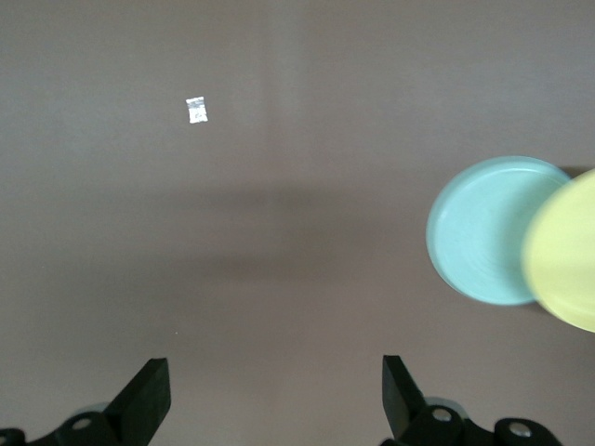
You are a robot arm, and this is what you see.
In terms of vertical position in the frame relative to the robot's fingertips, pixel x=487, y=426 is further down.
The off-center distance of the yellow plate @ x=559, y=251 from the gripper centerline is 30 centimeters right.
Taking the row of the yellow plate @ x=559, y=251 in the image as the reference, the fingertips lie below it.
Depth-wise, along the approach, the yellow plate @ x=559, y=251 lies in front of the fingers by 24 centimeters.
